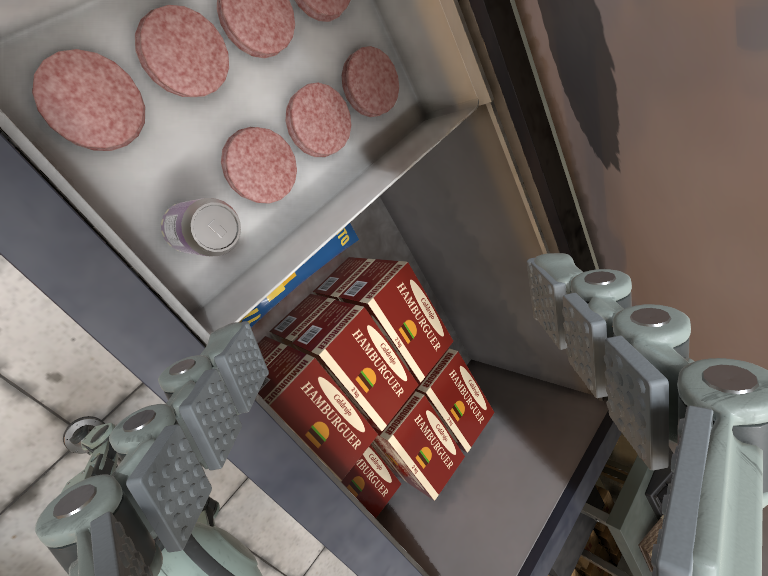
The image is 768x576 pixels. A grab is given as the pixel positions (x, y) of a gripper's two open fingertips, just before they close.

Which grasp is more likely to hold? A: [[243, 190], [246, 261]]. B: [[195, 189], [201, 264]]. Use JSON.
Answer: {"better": "B", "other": "slips"}

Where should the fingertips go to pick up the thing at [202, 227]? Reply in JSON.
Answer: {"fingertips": [[202, 189], [208, 264]]}

